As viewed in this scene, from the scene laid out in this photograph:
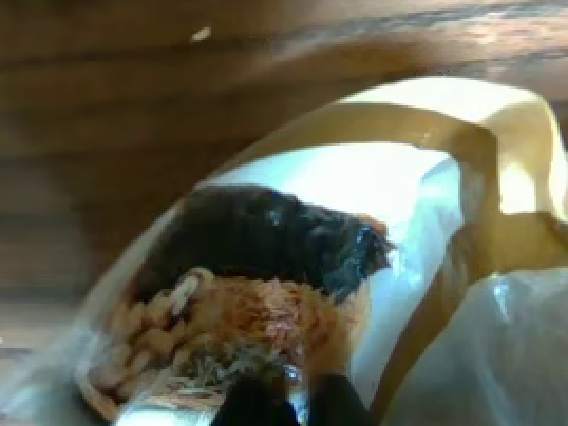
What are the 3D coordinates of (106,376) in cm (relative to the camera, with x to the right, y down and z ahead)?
(-2.2, 2.0, 8.7)

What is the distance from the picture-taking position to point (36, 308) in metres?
0.08

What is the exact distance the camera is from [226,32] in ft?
0.22

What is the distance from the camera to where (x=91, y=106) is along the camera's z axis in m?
0.07

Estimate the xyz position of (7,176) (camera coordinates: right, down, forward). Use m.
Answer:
(-0.029, -0.004, 0.072)

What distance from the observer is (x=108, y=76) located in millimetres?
67

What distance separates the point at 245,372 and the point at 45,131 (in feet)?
0.12

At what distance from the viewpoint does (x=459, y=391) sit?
93 mm

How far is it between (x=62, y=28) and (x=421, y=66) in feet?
0.12

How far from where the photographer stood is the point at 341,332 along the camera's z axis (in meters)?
0.08

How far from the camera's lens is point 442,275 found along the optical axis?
0.277ft

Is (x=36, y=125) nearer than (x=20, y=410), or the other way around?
(x=36, y=125)

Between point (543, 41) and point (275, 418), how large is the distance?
50 millimetres

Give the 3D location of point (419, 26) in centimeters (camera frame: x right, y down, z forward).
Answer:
(1.3, -1.9, 6.7)

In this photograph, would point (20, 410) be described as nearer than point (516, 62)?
No

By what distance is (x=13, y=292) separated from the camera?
0.08 metres

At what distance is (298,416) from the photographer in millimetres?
81

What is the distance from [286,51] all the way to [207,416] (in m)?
0.05
